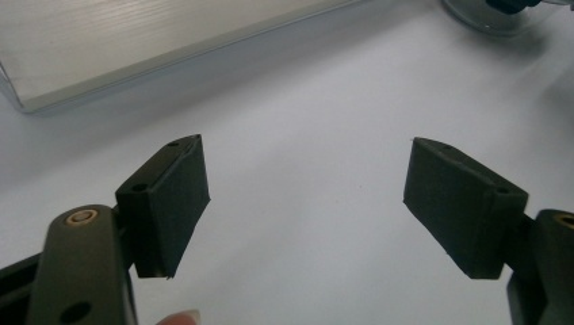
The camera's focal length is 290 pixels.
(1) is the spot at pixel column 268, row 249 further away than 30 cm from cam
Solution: No.
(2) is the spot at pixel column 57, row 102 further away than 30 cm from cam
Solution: No.
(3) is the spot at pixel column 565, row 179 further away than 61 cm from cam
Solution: No.
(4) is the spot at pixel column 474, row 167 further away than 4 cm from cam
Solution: Yes.
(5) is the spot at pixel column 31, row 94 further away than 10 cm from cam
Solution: Yes.
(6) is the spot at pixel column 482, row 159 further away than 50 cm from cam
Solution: No.
